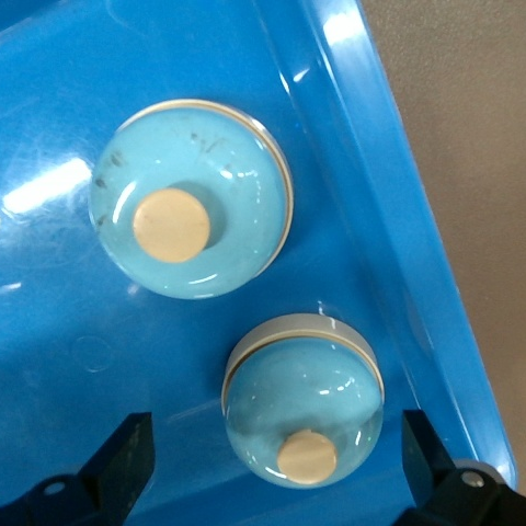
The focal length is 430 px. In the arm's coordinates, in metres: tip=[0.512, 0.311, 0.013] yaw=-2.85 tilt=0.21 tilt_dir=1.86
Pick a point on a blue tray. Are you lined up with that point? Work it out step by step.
Blue tray: pixel (65, 347)
Spot straight below the gripper: (277, 419)
Error right in the image ≈ -0.085 m
Error up in the image ≈ 0.024 m
Image right, in the arm's axes = (cos(yaw), sin(yaw)) = (cos(-2.85), sin(-2.85)) = (-0.958, -0.287)
Image up, in the arm's axes = (-sin(yaw), cos(yaw)) = (0.287, -0.958)
Move = error right × image right + error up × image up = -0.085 × (-0.958, -0.287) + 0.024 × (0.287, -0.958) = (0.088, 0.001) m
New position = tip + move = (0.512, 0.311) + (0.088, 0.001) = (0.600, 0.312) m
Distance to move = √(0.088² + 0.001²) = 0.088 m
Lined up (within 0.02 m)? 0.088 ≥ 0.02, so no
